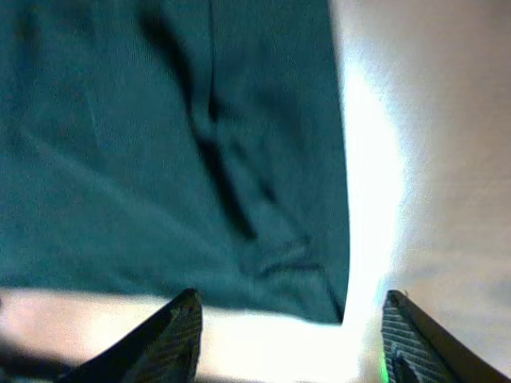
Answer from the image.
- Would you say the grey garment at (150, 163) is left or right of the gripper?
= left
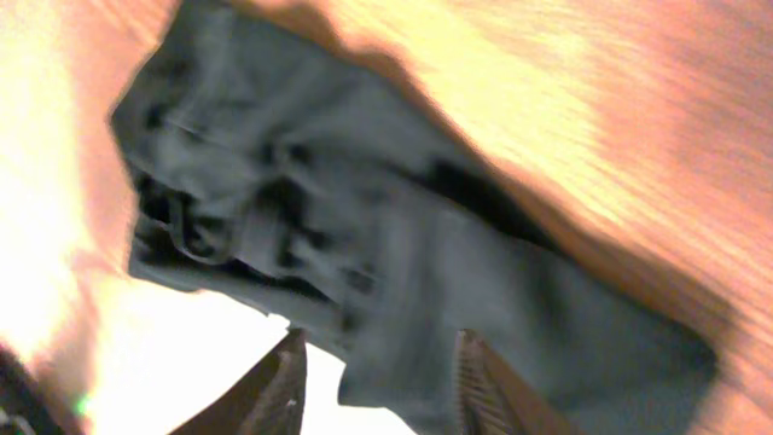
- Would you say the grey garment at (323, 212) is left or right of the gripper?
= left
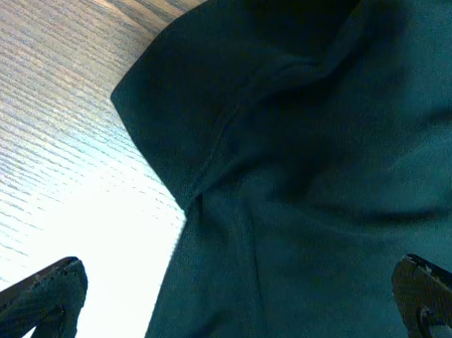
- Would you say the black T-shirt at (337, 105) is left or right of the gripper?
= right
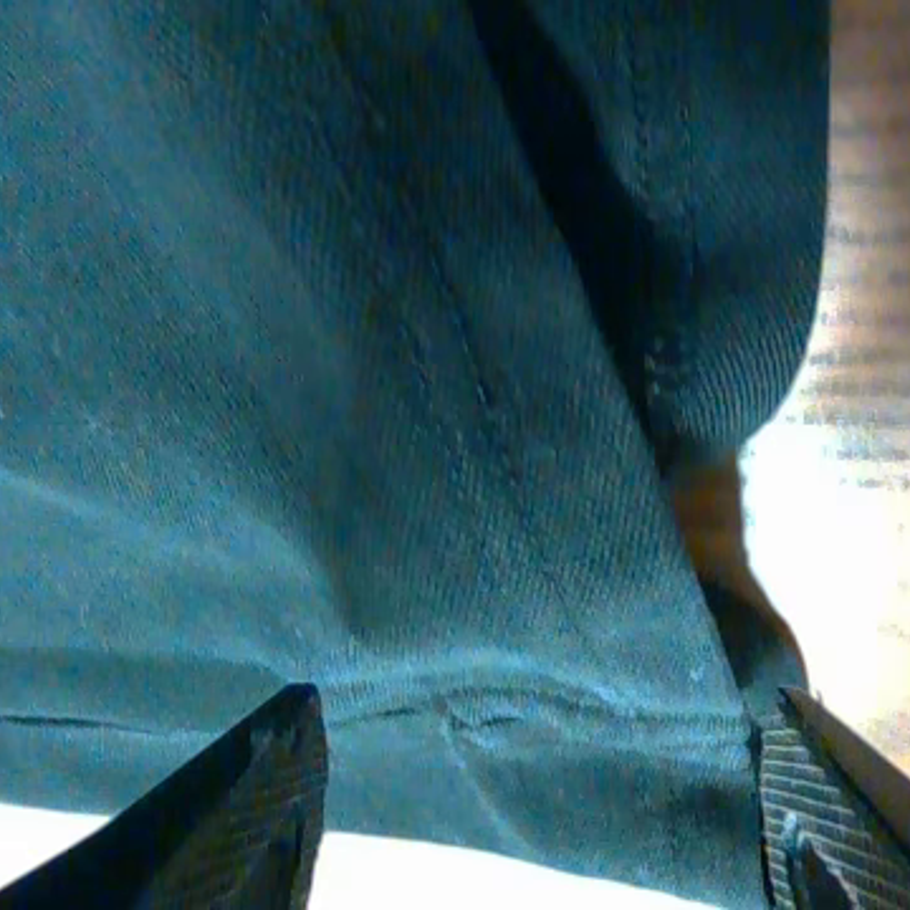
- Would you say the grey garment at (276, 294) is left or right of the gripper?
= left
